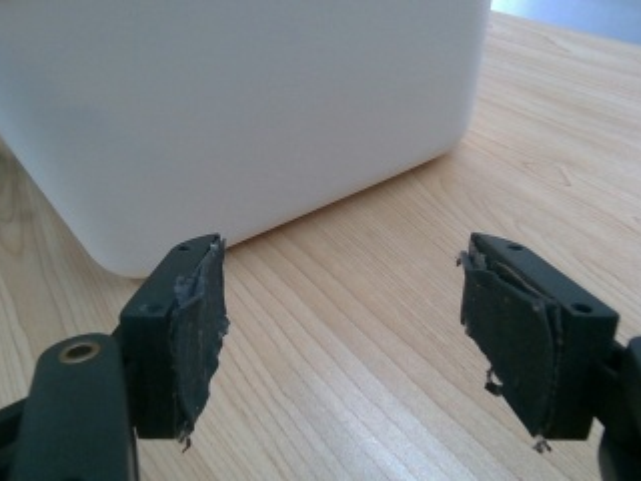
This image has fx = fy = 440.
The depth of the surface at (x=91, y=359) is 64 mm.
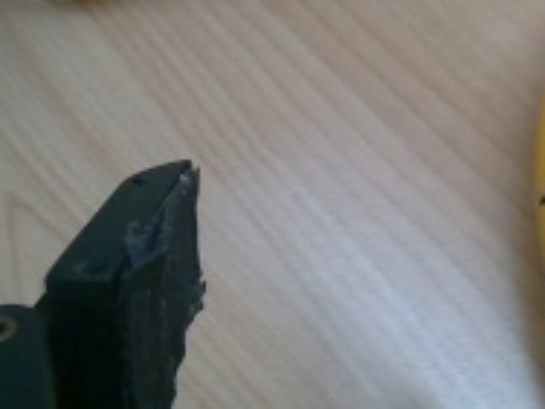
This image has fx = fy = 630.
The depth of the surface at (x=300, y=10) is 228 mm.
